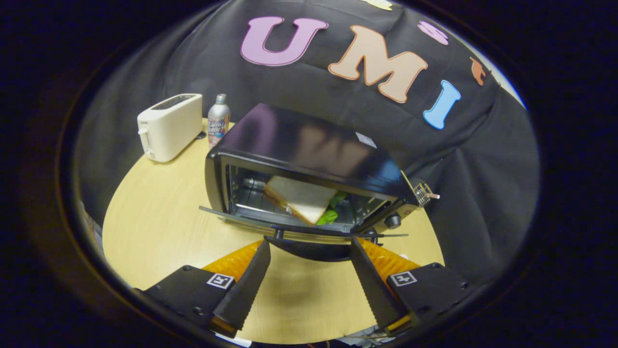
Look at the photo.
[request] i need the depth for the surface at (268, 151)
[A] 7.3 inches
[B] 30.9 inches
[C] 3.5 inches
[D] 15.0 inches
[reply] A
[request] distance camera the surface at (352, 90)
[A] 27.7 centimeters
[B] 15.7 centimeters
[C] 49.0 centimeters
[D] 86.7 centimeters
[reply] C
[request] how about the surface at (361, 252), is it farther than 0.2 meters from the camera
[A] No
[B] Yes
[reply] A
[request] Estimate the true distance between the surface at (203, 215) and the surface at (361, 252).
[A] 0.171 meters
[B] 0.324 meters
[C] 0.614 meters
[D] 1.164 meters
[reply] B
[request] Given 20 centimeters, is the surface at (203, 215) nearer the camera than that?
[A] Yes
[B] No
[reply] B
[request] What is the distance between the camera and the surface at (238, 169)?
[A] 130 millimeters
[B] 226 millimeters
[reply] B
